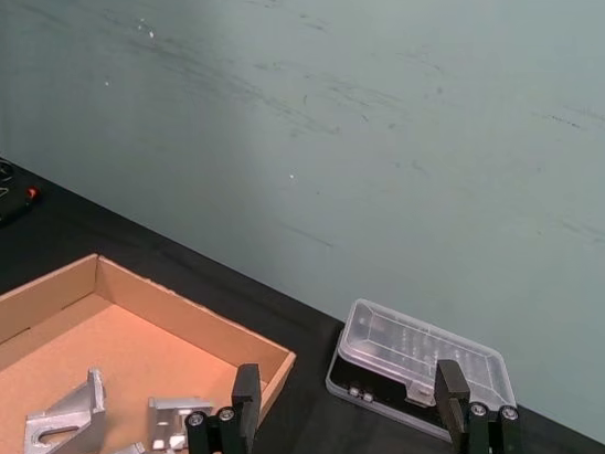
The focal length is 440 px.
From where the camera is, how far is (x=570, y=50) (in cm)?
54.2

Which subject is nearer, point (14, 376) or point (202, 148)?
point (14, 376)

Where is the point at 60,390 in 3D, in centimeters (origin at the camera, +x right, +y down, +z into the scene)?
(-16.8, 11.3, 30.2)

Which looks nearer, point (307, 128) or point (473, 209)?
point (473, 209)

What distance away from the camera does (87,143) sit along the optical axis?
880 mm

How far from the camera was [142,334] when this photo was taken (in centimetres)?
37.2

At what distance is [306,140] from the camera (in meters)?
0.709

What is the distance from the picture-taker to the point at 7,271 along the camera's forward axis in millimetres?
395

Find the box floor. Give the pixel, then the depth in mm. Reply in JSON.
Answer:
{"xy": [84, 346], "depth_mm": 342}

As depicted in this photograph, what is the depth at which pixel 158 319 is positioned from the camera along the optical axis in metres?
0.383

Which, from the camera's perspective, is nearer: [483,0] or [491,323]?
[483,0]

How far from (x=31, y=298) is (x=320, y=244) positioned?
0.486 m

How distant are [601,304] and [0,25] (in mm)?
1180

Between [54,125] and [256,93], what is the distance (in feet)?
1.534

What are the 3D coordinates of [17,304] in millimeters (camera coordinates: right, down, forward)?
(-210, 57, 322)

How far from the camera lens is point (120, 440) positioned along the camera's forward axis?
0.928ft

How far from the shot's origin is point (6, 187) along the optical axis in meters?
0.464

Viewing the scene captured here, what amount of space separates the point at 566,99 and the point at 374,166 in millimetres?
274
